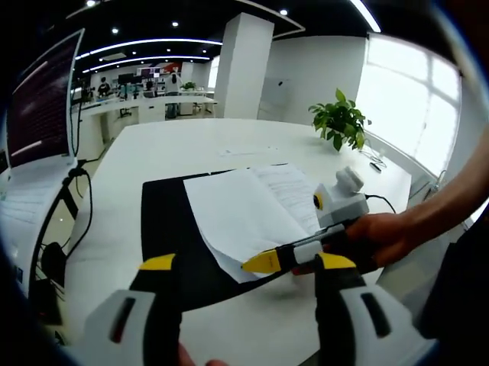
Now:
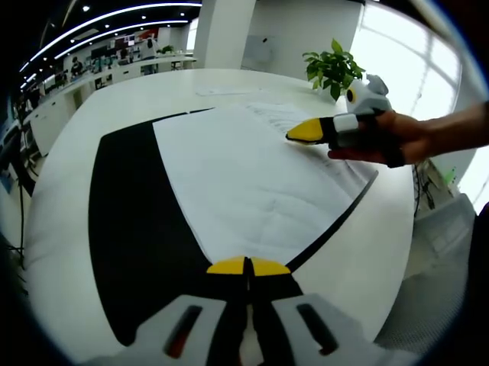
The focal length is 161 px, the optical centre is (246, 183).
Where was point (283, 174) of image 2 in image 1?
[270, 228]
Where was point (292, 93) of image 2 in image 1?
[298, 148]
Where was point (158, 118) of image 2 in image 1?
[187, 176]
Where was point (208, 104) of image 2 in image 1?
[225, 164]
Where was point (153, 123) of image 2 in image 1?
[184, 181]
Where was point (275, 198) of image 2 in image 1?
[262, 243]
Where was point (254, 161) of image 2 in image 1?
[252, 218]
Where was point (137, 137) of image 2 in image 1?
[173, 191]
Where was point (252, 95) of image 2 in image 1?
[261, 155]
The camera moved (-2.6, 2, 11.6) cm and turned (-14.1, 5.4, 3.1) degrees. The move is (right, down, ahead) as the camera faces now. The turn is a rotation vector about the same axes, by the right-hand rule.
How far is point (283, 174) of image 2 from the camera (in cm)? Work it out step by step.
In image 1: (270, 228)
Lens distortion: small
Without the rotation = (270, 228) rotated by (14.1, -5.4, -3.1) degrees = (255, 186)
Shift in x = 255 - 283 = -28 px
Pixels from centre = 255 - 246 = 9 px
Depth = (focal length * move right - pixels from centre * move ahead) / shift = (161 * (-2.6) - 9 * 11.6) / (-28) = (-418.6 - 104.4) / (-28) = -523 / (-28) = 18.7 cm
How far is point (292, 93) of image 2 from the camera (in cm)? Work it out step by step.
In image 1: (298, 148)
Lens distortion: too large to triangulate
Depth ≈ 60.5 cm
